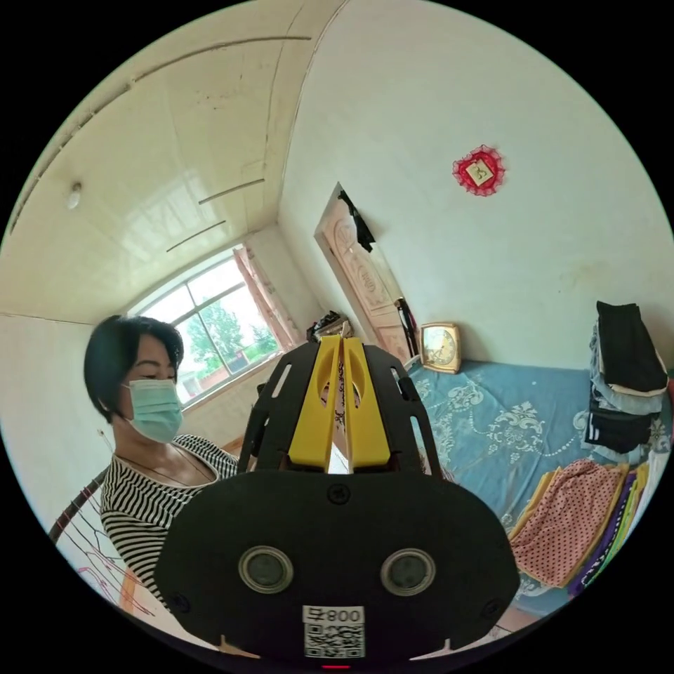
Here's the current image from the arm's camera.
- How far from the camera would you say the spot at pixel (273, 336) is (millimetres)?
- approximately 3105 mm
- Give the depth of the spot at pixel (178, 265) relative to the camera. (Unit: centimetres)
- approximately 244.5 cm
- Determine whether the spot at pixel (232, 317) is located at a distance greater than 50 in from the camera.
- yep
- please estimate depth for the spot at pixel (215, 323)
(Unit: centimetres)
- approximately 294.4 cm
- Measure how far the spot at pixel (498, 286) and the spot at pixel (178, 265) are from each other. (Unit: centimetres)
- approximately 392.8 cm
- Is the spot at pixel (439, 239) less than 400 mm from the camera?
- nope
